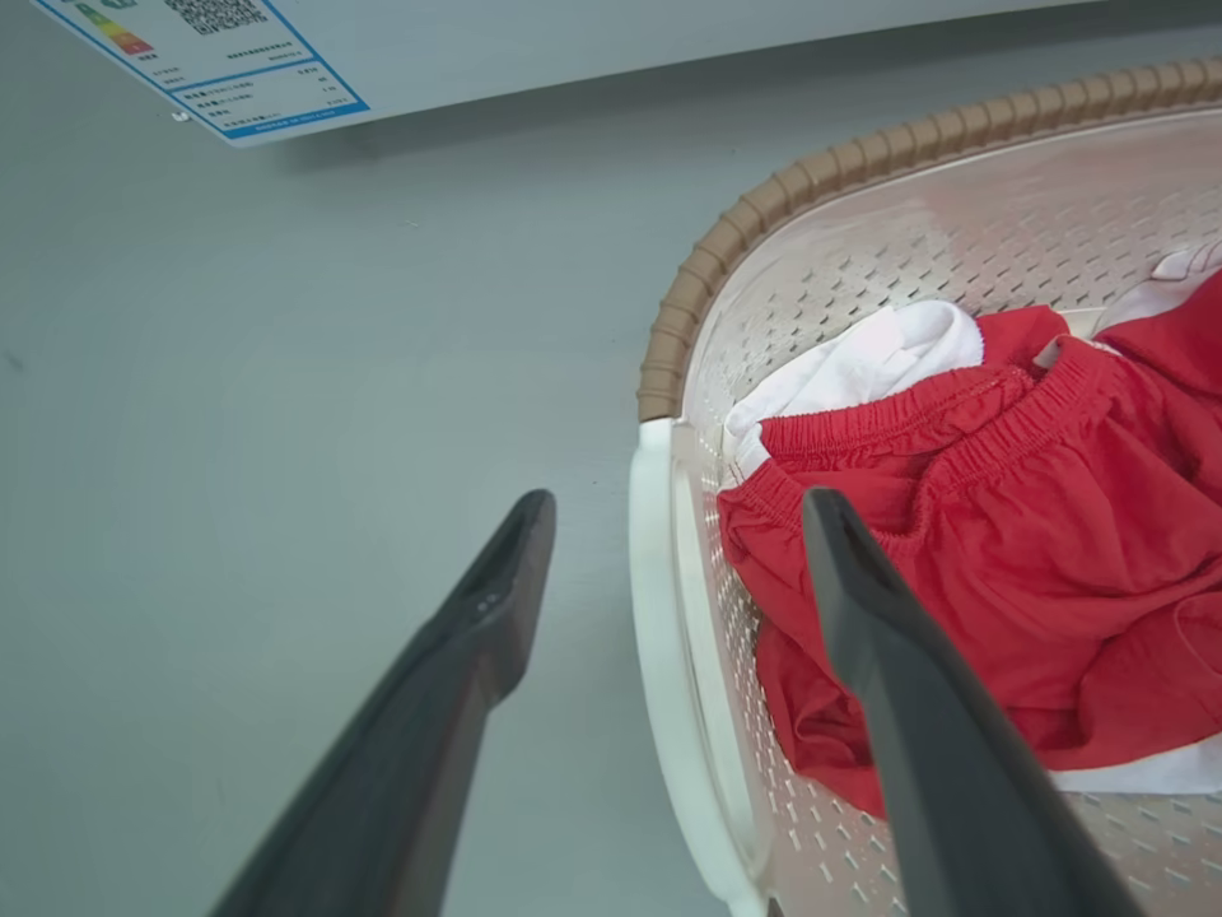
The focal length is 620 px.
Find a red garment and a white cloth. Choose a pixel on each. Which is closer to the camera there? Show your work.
Red garment: at (1073, 494), depth ≈ 22.2 cm
White cloth: at (915, 341), depth ≈ 24.9 cm
Comparison: 22.2 < 24.9
Answer: red garment
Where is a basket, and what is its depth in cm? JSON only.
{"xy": [1006, 205], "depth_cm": 18.9}
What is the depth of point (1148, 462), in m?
0.225
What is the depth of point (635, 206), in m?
0.310
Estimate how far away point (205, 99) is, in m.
0.237
